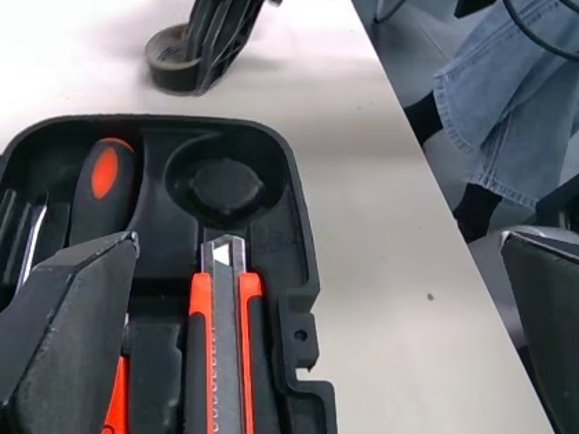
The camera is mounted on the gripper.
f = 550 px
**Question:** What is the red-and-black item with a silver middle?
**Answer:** It is a utility knife.

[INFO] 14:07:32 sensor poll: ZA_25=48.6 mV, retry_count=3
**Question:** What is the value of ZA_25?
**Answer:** 48.6 mV

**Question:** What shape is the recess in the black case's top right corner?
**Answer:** Round

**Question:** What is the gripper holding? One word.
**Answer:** Nothing

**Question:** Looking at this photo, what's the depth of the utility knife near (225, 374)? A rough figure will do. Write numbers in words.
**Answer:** seven inches

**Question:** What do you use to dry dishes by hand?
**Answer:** A tea towel

